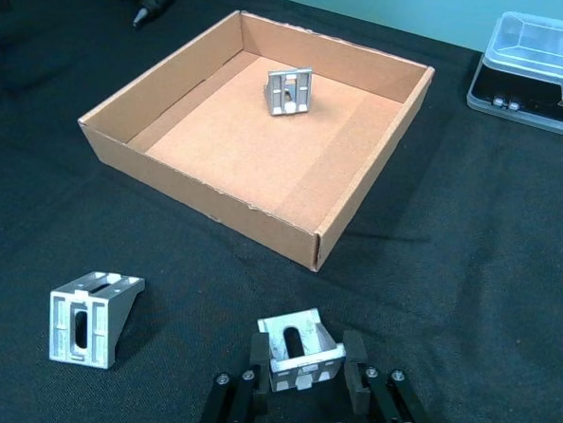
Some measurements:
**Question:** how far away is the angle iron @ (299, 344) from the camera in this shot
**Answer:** 17.1 cm

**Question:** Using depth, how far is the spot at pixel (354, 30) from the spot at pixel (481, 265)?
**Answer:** 30.5 cm

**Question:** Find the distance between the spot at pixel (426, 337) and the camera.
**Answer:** 21.3 cm

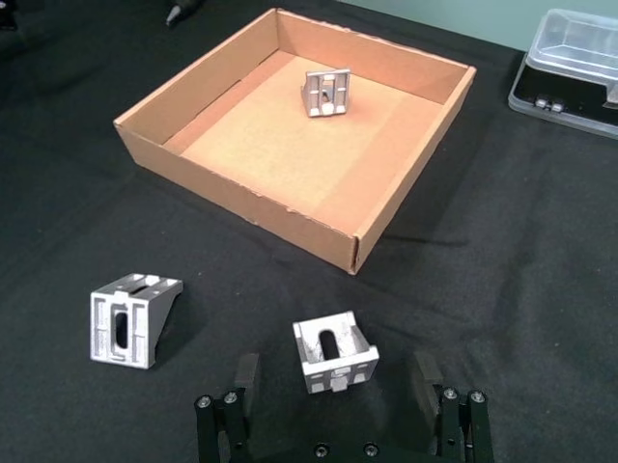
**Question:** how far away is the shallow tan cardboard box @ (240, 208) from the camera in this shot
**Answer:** 25.9 cm

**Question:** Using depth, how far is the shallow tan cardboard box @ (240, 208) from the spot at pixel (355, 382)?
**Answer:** 13.3 cm

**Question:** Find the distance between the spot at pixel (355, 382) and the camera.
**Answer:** 20.1 cm

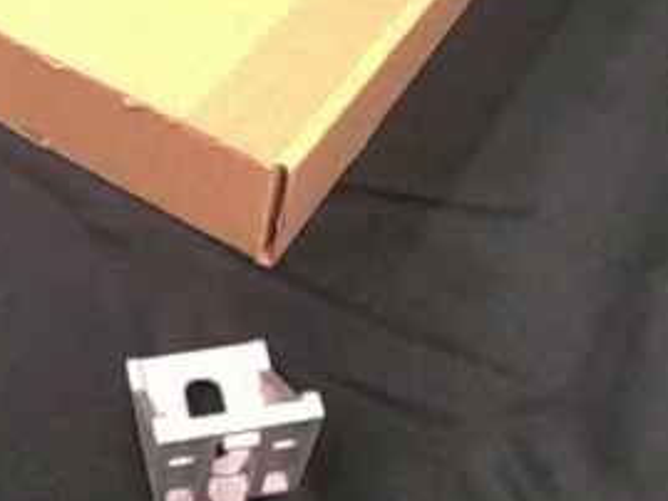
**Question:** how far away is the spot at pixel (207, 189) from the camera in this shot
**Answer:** 25.7 cm

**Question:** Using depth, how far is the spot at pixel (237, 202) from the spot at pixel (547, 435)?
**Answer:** 9.7 cm

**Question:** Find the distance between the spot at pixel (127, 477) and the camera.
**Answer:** 22.6 cm

